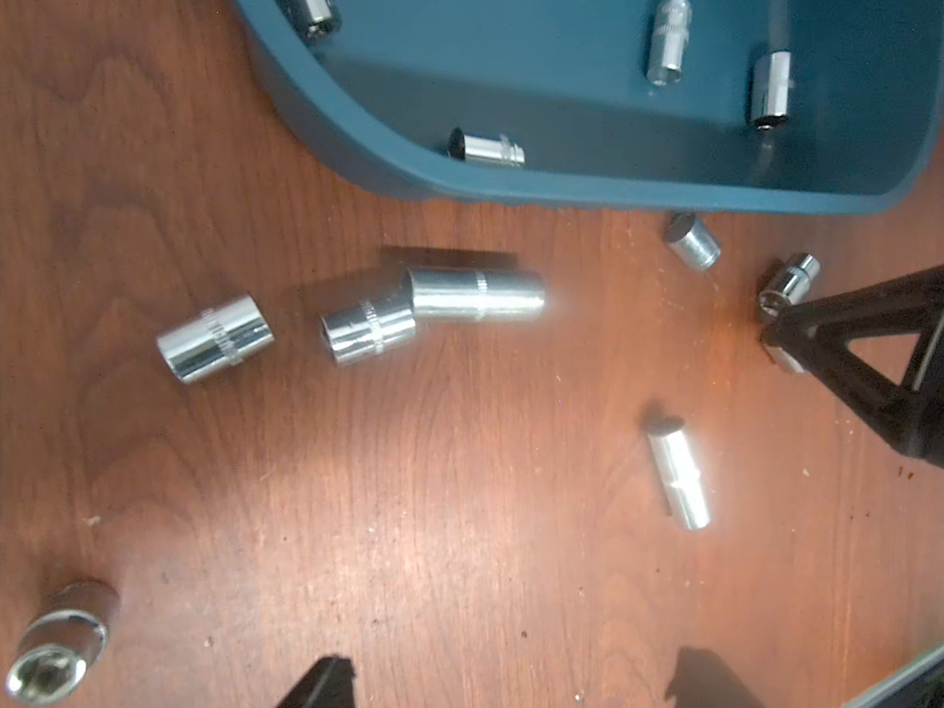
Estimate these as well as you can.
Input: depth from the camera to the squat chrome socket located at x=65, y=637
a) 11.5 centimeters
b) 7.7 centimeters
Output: a
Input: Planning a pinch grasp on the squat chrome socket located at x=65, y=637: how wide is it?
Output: 1.7 centimeters
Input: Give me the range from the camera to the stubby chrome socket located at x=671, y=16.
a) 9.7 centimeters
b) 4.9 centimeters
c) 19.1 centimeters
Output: c
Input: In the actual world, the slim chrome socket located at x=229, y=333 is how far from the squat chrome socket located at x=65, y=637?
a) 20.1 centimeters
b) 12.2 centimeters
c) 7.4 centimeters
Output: c
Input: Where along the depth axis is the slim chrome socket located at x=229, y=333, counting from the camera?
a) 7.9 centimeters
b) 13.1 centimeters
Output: b
